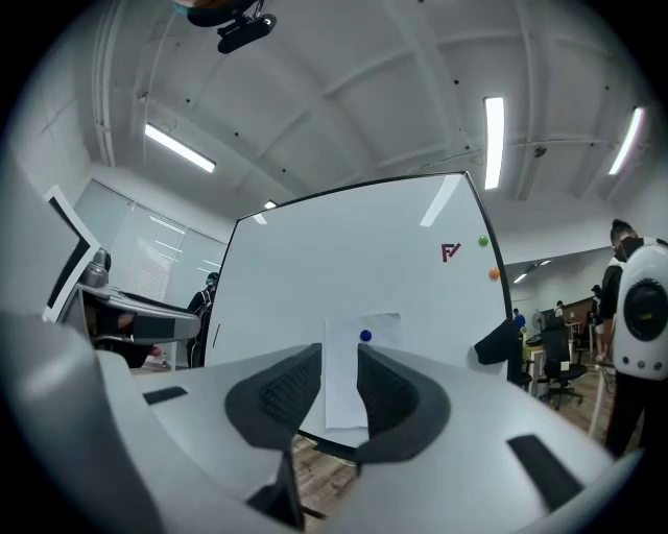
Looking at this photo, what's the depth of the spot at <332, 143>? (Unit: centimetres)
roughly 233.7 cm

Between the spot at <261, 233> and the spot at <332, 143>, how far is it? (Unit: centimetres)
roughly 254.5 cm

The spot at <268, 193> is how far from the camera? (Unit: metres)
roughly 3.366 m

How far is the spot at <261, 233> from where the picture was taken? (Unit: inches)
roughly 29.9 in

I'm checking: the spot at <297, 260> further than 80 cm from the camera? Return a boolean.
false

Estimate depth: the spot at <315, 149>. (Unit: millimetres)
roughly 2473 mm

